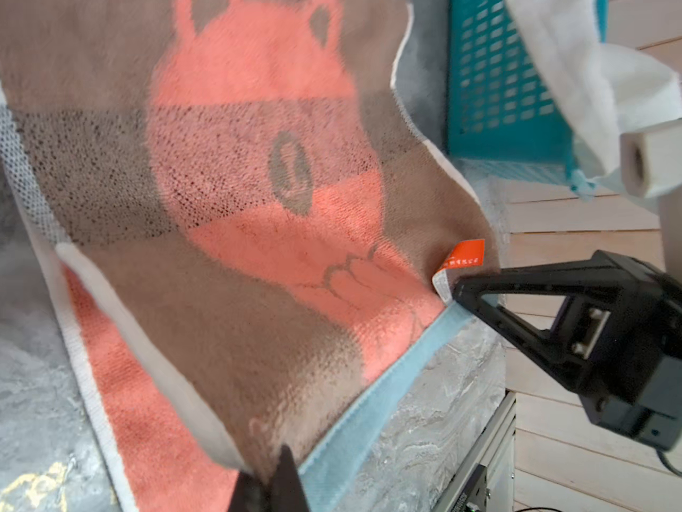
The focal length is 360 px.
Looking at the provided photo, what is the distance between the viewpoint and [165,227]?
0.13 metres

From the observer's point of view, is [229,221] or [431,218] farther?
[431,218]

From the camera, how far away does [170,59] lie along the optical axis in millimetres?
135

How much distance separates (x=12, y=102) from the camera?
0.09 m

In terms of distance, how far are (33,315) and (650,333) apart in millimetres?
273

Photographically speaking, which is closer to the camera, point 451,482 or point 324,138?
point 324,138

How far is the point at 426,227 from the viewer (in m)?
0.26

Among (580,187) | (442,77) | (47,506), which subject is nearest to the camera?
(47,506)

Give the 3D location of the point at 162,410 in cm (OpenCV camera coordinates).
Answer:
(-7.8, 6.4, 14.3)

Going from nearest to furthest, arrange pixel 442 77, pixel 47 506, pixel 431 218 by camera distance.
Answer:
pixel 47 506
pixel 431 218
pixel 442 77

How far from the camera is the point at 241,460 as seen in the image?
0.259ft

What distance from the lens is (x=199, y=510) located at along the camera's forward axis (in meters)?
0.16

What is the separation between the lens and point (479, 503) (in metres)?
0.54

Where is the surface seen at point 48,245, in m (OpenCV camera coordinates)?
(-0.100, -0.004, 0.105)

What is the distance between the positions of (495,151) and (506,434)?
0.52 m

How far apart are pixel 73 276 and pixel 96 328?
20mm

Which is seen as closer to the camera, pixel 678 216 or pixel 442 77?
pixel 678 216

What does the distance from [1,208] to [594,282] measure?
0.27m

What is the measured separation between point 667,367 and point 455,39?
0.31 meters

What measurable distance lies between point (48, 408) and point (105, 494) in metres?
0.04

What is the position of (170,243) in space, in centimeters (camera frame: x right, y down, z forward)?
(-6.8, -0.5, 13.1)

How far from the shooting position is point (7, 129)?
9.3 cm

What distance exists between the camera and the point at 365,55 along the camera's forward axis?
253mm
